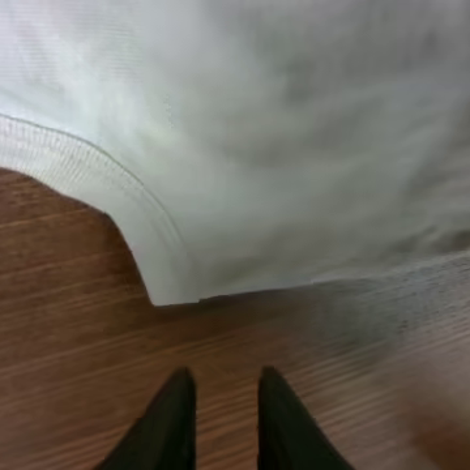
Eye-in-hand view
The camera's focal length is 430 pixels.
### Please estimate the fingertips' distance from the garment located at (x=310, y=141).
0.075 m

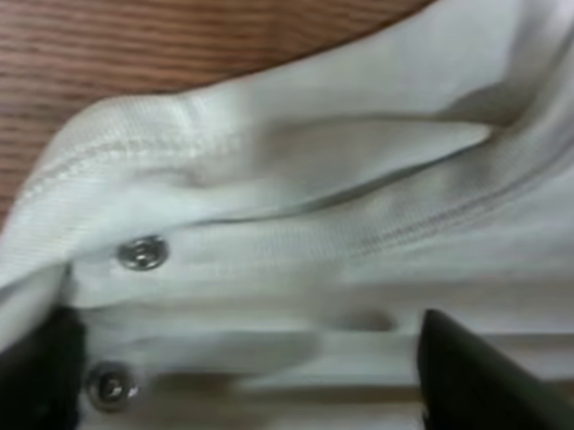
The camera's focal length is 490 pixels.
### Please estimate the fingertips' distance from the metal snap located at (x=141, y=255).
0.027 m

